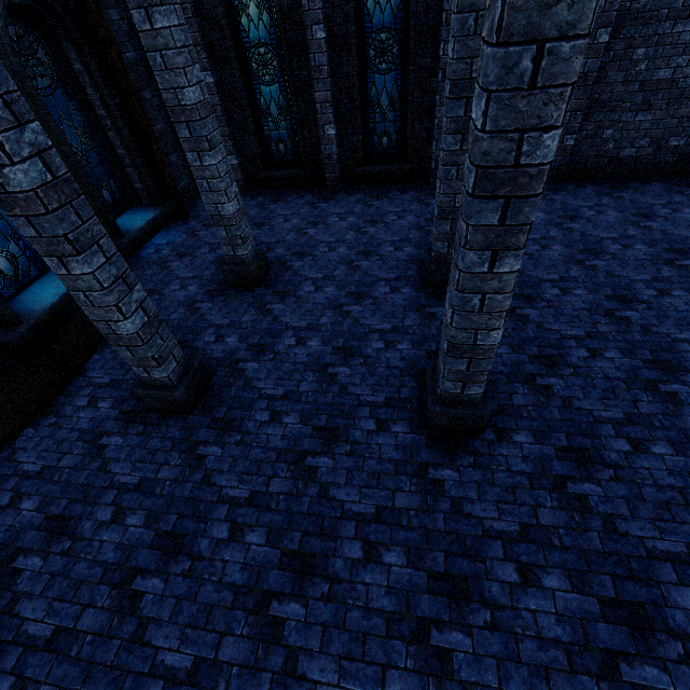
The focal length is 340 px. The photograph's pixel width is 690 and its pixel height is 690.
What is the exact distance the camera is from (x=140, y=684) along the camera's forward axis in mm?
3027

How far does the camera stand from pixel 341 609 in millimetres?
3254

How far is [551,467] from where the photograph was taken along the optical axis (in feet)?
13.1

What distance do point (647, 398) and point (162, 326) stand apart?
6.34 m

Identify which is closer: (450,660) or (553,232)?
(450,660)

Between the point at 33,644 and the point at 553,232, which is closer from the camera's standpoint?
the point at 33,644

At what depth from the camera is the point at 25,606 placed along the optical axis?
353 cm

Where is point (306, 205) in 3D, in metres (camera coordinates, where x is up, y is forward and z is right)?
(3.95, 9.77, -1.08)

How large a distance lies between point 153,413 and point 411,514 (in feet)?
12.8

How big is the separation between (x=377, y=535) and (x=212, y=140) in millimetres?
6007

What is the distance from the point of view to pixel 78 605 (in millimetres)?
3488

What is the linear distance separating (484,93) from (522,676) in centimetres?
432

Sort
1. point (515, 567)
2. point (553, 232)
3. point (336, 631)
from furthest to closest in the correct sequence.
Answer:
point (553, 232) → point (515, 567) → point (336, 631)

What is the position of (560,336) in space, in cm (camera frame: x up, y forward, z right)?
(13, 537, 335)

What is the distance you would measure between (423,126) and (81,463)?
10.2m

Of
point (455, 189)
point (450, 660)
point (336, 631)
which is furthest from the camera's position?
point (455, 189)

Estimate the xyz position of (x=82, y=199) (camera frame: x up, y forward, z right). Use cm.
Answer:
(139, 330, -251)

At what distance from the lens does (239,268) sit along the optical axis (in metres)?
6.81

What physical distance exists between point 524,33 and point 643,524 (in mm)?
4369

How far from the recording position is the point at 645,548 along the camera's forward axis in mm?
3357

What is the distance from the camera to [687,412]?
4.29 metres

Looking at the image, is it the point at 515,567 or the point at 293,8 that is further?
the point at 293,8

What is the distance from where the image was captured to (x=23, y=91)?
19.7ft
